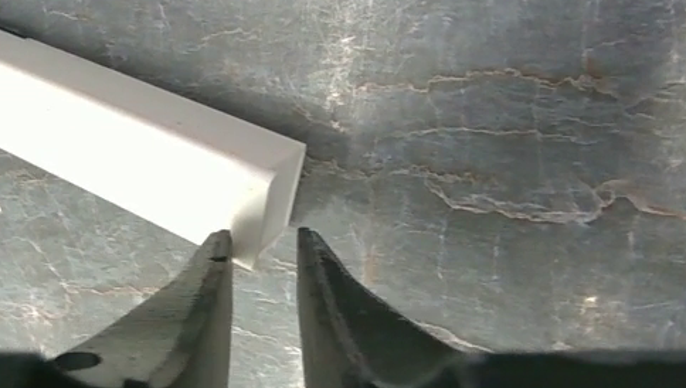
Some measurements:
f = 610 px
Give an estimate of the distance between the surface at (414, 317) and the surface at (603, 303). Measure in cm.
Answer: 4.7 centimeters
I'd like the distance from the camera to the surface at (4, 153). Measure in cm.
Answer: 21.0 centimeters
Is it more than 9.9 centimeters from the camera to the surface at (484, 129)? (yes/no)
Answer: yes
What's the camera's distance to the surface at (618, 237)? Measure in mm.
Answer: 145 millimeters
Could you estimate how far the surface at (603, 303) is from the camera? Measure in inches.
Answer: 6.0 inches
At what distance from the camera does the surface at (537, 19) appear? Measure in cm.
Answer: 13.4 centimeters
